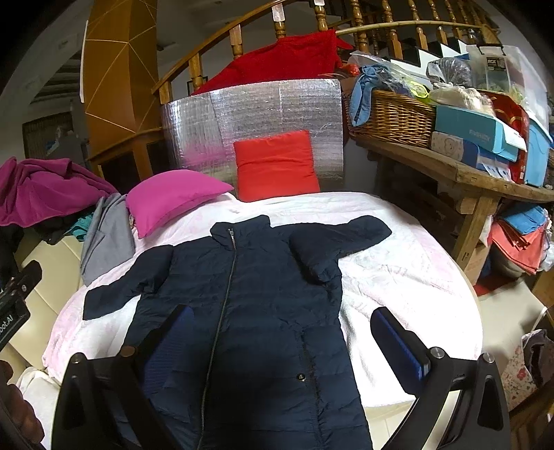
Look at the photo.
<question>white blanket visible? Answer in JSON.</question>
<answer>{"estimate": true}</answer>
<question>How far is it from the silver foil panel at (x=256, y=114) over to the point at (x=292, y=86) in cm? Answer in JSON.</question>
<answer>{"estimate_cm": 25.3}</answer>
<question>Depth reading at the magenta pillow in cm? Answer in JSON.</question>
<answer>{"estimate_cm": 68.0}</answer>
